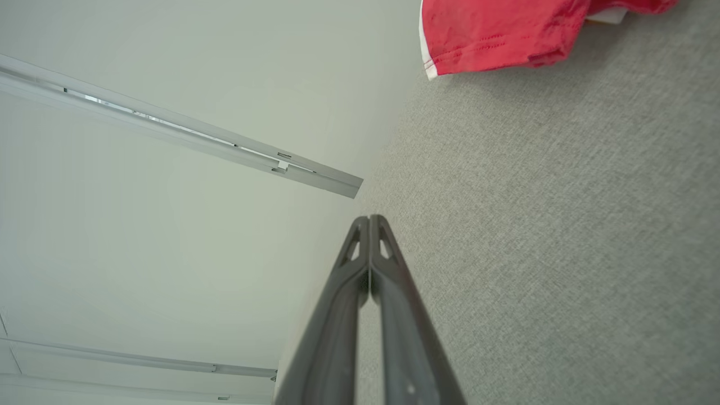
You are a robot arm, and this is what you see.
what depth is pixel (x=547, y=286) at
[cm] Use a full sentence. The distance from the camera to pixel (x=547, y=286) is 13.9 centimeters.
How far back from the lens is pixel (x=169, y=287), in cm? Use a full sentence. The camera is separated from pixel (x=169, y=287) by 94.8 centimeters.
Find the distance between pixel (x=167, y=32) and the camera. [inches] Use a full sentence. The camera sees pixel (x=167, y=32) at a depth of 22.3 inches.
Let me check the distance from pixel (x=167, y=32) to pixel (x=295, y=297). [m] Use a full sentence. Pixel (x=167, y=32) and pixel (x=295, y=297) sit about 0.879 meters from each other.
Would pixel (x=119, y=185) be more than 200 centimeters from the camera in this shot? nope
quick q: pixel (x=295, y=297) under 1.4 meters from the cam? yep
